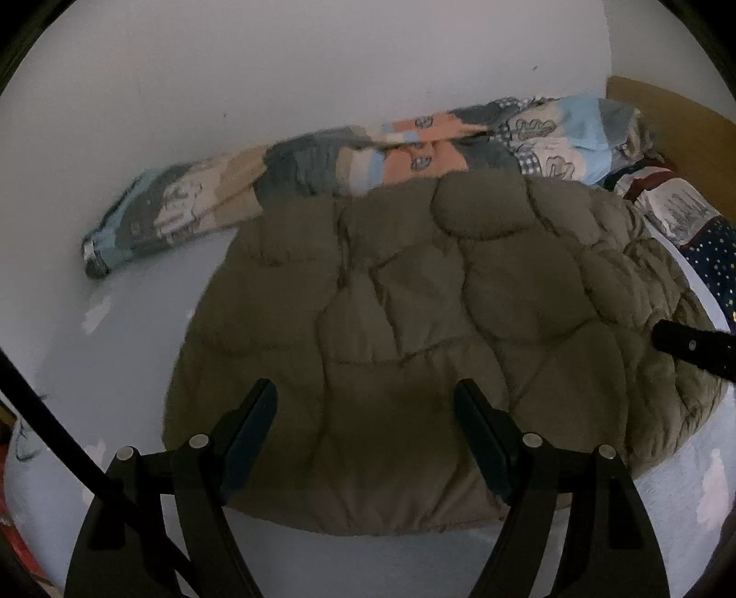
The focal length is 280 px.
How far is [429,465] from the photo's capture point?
0.116m

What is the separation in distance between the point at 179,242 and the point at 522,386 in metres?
0.700

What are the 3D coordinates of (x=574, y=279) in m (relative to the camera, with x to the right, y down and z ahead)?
(0.146, -0.021, 0.160)

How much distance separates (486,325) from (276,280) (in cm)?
15.7

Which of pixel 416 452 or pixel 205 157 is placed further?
pixel 205 157

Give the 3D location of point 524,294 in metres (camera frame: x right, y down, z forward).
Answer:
(0.098, -0.009, 0.157)

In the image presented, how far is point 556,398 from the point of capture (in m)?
0.117

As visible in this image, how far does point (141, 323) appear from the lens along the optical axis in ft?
1.196

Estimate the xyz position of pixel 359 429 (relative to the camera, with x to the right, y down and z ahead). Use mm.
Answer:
(-4, 61, 134)

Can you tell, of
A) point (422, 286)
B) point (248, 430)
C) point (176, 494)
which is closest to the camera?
point (176, 494)

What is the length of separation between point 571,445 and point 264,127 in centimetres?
110.7

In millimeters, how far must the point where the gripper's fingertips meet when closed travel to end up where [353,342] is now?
37

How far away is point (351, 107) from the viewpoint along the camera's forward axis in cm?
78.7

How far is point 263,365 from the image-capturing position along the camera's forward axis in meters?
0.169

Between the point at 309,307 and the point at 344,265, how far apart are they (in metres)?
0.052

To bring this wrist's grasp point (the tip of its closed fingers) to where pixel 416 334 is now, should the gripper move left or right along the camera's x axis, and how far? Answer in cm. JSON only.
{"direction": "right", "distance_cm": 2.7}

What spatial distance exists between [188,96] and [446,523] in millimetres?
1268

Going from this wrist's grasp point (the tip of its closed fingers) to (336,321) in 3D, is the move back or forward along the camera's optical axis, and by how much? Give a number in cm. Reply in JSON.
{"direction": "forward", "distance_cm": 4.6}

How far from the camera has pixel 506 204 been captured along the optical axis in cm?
21.0

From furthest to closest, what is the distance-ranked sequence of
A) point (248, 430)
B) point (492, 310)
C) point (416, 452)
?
1. point (492, 310)
2. point (416, 452)
3. point (248, 430)

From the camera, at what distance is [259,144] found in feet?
2.800

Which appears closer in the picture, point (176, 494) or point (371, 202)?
point (176, 494)

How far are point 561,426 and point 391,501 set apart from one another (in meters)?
0.092

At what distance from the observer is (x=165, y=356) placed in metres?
0.304

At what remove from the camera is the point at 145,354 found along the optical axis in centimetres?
31.2

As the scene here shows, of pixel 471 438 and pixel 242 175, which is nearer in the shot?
pixel 471 438

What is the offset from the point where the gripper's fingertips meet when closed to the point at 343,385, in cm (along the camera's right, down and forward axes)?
(-1.2, 0.7, 1.9)
